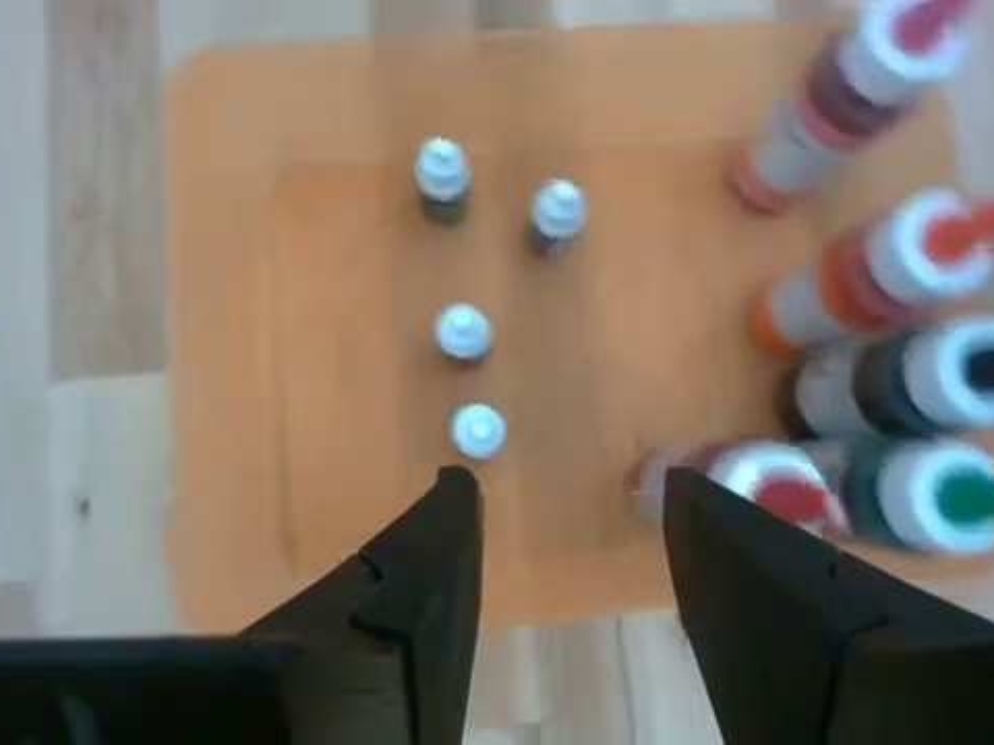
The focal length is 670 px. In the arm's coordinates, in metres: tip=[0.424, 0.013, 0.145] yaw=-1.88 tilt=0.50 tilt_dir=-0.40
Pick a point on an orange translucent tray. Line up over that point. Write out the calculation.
Orange translucent tray: pixel (315, 270)
Where the gripper would land: (518, 477)
Gap right in the picture ≈ -0.081 m
Gap up in the picture ≈ 0.082 m
Picture right, in the arm's axes = (cos(yaw), sin(yaw)) = (cos(-1.88), sin(-1.88)) = (-0.304, -0.953)
Picture up, in the arm's axes = (-sin(yaw), cos(yaw)) = (0.953, -0.304)
Move = gap right × picture right + gap up × picture up = -0.081 × (-0.304, -0.953) + 0.082 × (0.953, -0.304) = (0.103, 0.052) m
New position = tip + move = (0.424, 0.013) + (0.103, 0.052) = (0.527, 0.065) m
Length of the move = √(0.103² + 0.052²) = 0.115 m
Already lined up (within 0.02 m)? 0.115 ≥ 0.02, so no
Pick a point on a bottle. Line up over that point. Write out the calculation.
Bottle: pixel (876, 65)
Where the gripper would land: (518, 477)
Gap right in the picture ≈ 0.096 m
Gap up in the picture ≈ 0.117 m
Picture right, in the arm's axes = (cos(yaw), sin(yaw)) = (cos(-1.88), sin(-1.88)) = (-0.304, -0.953)
Picture up, in the arm's axes = (-sin(yaw), cos(yaw)) = (0.953, -0.304)
Move = gap right × picture right + gap up × picture up = 0.096 × (-0.304, -0.953) + 0.117 × (0.953, -0.304) = (0.082, -0.127) m
New position = tip + move = (0.424, 0.013) + (0.082, -0.127) = (0.506, -0.114) m
Length of the move = √(0.082² + (-0.127)²) = 0.151 m
Already lined up (within 0.02 m)? 0.151 ≥ 0.02, so no
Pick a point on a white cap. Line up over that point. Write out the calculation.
White cap: pixel (477, 423)
Where the gripper would land: (518, 477)
Gap right in the picture ≈ -0.016 m
Gap up in the picture ≈ 0.019 m
Picture right, in the arm's axes = (cos(yaw), sin(yaw)) = (cos(-1.88), sin(-1.88)) = (-0.304, -0.953)
Picture up, in the arm's axes = (-sin(yaw), cos(yaw)) = (0.953, -0.304)
Move = gap right × picture right + gap up × picture up = -0.016 × (-0.304, -0.953) + 0.019 × (0.953, -0.304) = (0.023, 0.009) m
New position = tip + move = (0.424, 0.013) + (0.023, 0.009) = (0.447, 0.022) m
Length of the move = √(0.023² + 0.009²) = 0.025 m
Already lined up (within 0.02 m)? 0.025 ≥ 0.02, so no
